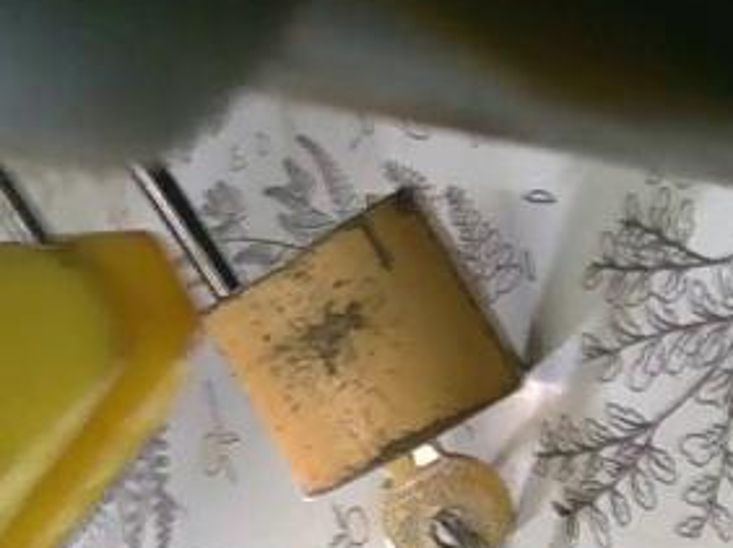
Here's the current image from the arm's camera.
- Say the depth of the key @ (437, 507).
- About 5 inches.
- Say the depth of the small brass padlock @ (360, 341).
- About 4 inches.
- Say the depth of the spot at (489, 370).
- About 4 inches.
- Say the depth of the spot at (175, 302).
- About 5 inches.
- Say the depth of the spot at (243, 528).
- About 7 inches.
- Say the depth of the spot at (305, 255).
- About 4 inches.
